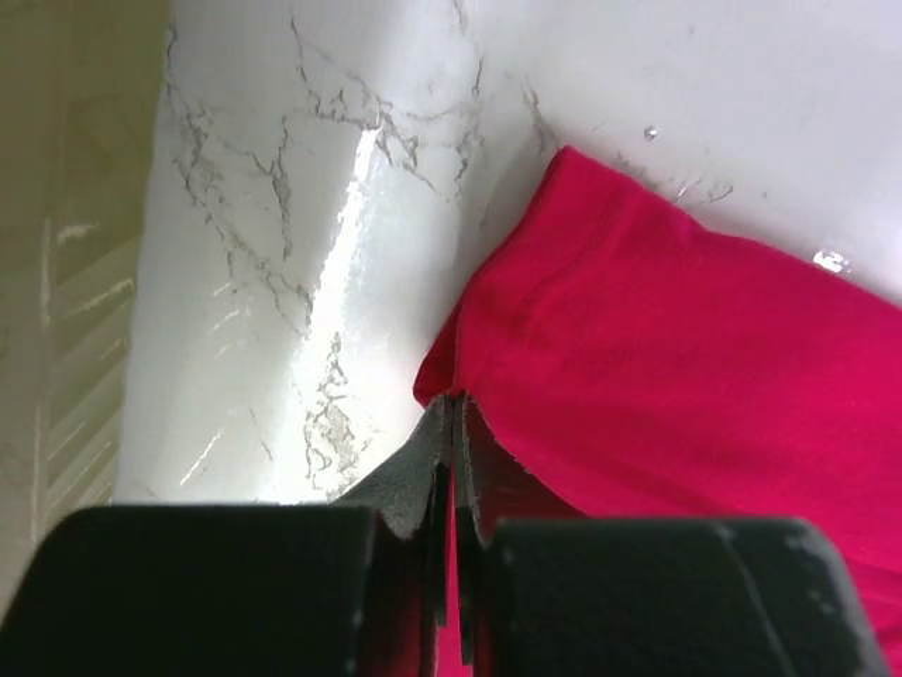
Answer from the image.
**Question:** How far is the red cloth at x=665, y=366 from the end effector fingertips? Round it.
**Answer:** 6 cm.

